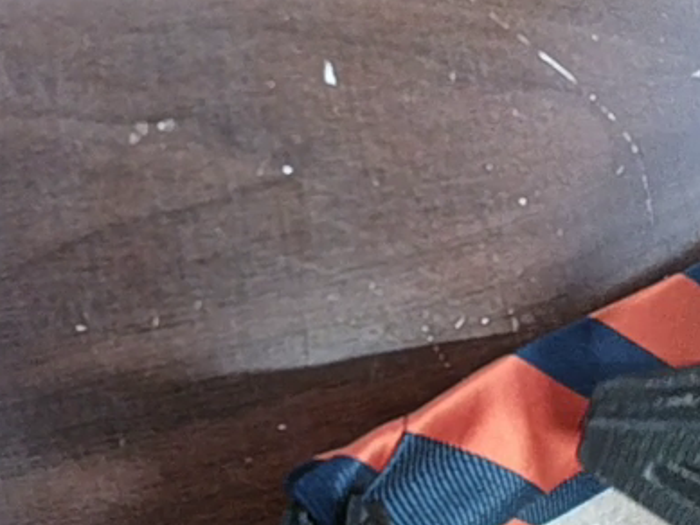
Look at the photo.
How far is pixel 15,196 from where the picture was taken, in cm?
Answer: 9.4
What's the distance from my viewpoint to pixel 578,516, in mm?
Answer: 139
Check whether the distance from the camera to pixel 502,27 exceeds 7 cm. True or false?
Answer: True.
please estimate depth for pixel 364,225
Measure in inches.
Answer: 4.7
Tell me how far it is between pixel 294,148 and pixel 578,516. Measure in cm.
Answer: 11.5
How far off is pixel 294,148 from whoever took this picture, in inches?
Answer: 4.5
